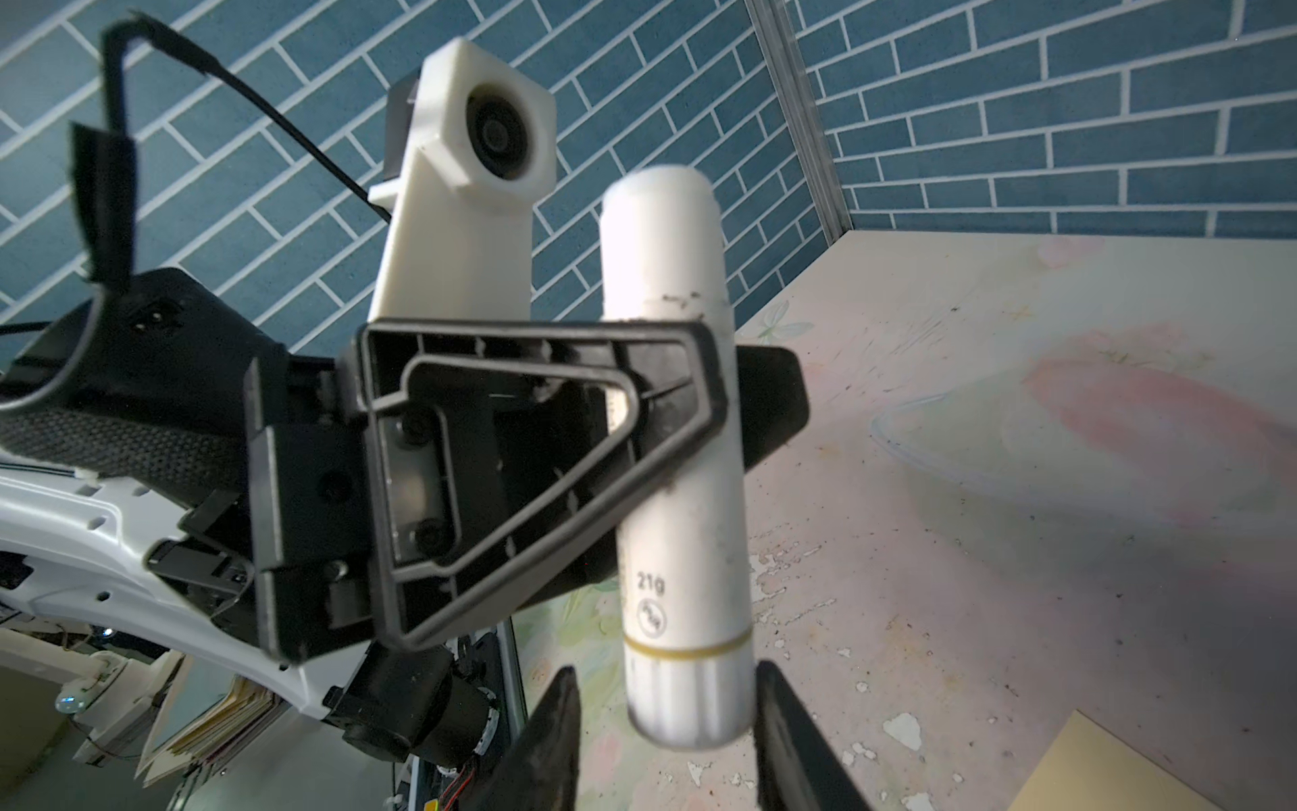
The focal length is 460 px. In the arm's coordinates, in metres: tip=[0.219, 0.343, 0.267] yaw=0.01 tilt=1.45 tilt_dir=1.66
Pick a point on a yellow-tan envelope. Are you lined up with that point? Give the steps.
Yellow-tan envelope: at (1123, 772)
Where the gripper would land, going straight down: below the picture
Offset right in the picture ≈ 0.117 m
Offset up in the picture ≈ 0.040 m
Picture right, in the arm's axes = (cos(yaw), sin(yaw)) = (cos(0.01), sin(0.01)) = (1.000, 0.010)
Picture up, in the arm's axes = (-sin(yaw), cos(yaw)) = (-0.010, 1.000)
Move = offset right × picture right + offset up × picture up = 0.117 × (1.000, 0.010) + 0.040 × (-0.010, 1.000) = (0.117, 0.041) m
New position = tip + move = (0.219, 0.343) + (0.117, 0.041) = (0.336, 0.384) m
Length of the move = √(0.117² + 0.041²) = 0.124 m
Lined up (within 0.02 m)? 0.124 ≥ 0.02, so no
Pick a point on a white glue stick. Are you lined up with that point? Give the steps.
White glue stick: at (687, 548)
Where the gripper would land, going straight down: below the picture
Offset right in the picture ≈ 0.024 m
Offset up in the picture ≈ 0.002 m
Picture right, in the arm's axes = (cos(yaw), sin(yaw)) = (cos(0.01), sin(0.01)) = (1.000, 0.010)
Picture up, in the arm's axes = (-sin(yaw), cos(yaw)) = (-0.010, 1.000)
Move = offset right × picture right + offset up × picture up = 0.024 × (1.000, 0.010) + 0.002 × (-0.010, 1.000) = (0.024, 0.002) m
New position = tip + move = (0.219, 0.343) + (0.024, 0.002) = (0.243, 0.345) m
Length of the move = √(0.024² + 0.002²) = 0.024 m
Lined up (within 0.02 m)? 0.024 ≥ 0.02, so no
